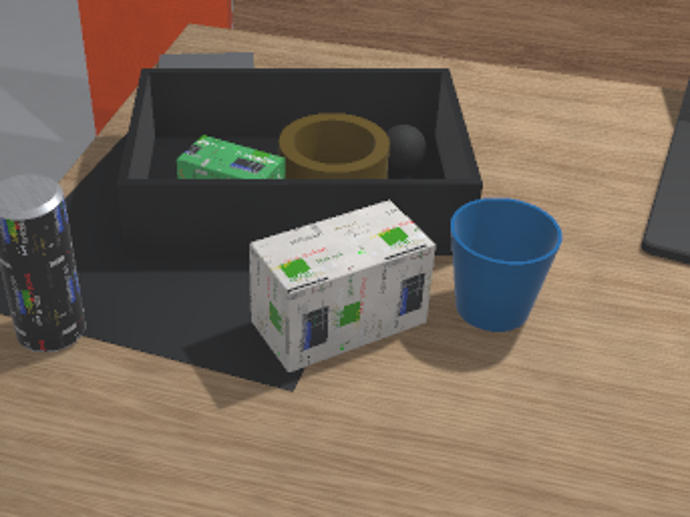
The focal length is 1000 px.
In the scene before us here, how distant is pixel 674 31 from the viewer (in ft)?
4.21

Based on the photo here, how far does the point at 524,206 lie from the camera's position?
799 mm

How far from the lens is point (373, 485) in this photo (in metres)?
0.67

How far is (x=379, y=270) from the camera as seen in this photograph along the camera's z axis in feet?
2.41

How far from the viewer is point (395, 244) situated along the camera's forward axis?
2.454 ft

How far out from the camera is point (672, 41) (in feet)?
4.24

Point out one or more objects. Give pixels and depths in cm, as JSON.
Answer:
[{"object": "ball", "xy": [405, 147], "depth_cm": 93.8}, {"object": "can", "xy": [37, 262], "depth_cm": 69.7}, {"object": "cup", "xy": [495, 282], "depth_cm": 75.4}]

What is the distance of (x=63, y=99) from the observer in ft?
9.34

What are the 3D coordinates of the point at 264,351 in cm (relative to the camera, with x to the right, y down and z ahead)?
(-6.3, 7.2, 76.7)

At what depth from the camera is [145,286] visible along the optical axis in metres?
0.82

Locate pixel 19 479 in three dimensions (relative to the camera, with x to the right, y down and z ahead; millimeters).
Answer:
(-220, 149, 662)
